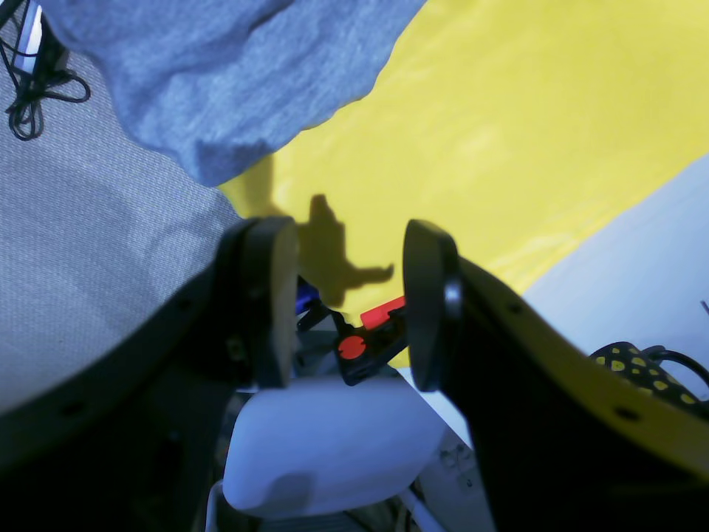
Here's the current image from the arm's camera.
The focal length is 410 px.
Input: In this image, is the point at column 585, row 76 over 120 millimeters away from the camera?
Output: yep
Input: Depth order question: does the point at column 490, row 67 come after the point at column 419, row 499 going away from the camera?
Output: nope
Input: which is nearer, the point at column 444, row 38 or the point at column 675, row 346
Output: the point at column 444, row 38
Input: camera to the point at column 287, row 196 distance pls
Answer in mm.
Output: 258 millimeters
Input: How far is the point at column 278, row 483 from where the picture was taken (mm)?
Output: 670 millimeters
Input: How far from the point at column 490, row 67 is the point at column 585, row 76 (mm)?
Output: 74 millimeters
